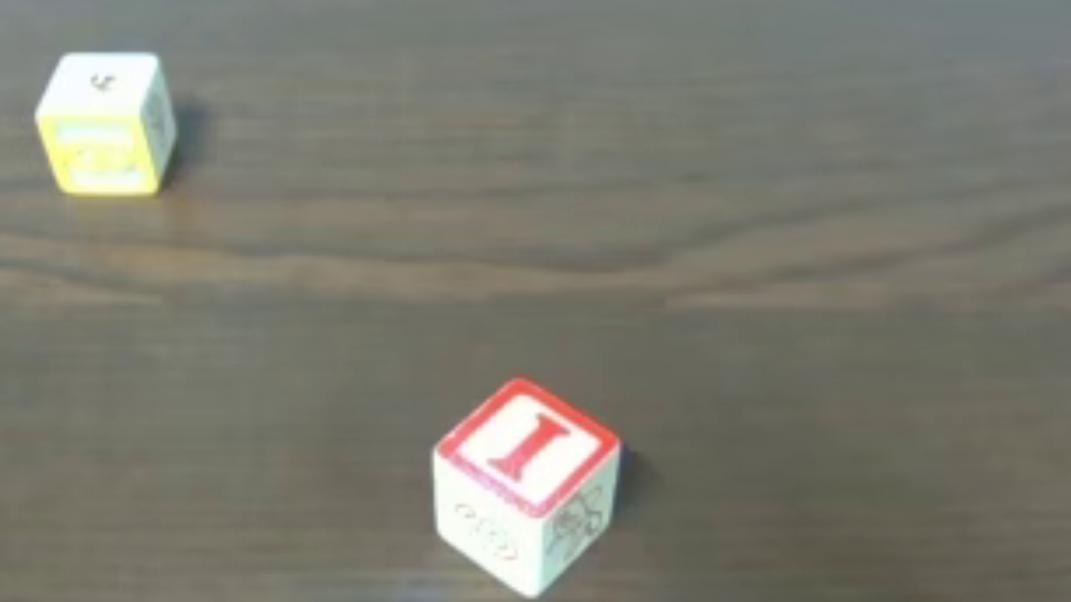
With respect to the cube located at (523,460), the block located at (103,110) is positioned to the left in the frame.
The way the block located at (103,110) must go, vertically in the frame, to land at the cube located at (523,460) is down.
